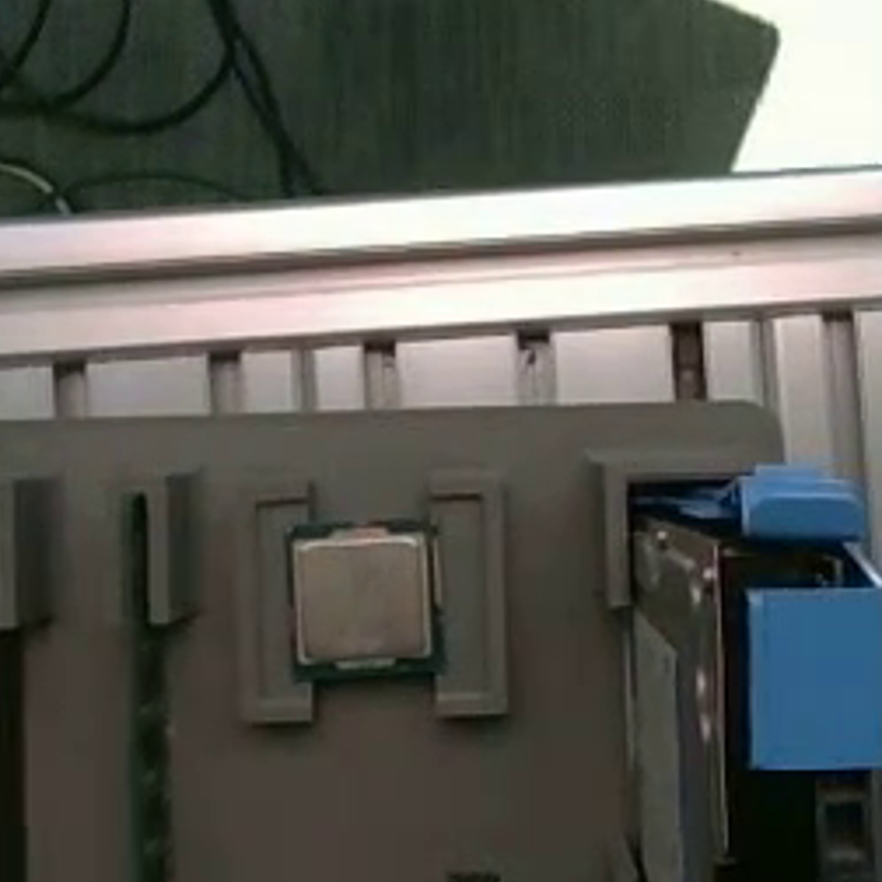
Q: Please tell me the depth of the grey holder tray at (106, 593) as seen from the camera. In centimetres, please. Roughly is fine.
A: ~32 centimetres
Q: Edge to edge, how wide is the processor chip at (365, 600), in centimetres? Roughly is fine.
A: ~3 centimetres
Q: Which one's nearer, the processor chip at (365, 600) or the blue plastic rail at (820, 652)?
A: the blue plastic rail
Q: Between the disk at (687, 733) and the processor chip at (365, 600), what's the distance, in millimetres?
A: ~128 millimetres
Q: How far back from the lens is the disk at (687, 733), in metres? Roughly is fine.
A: ~0.23 metres
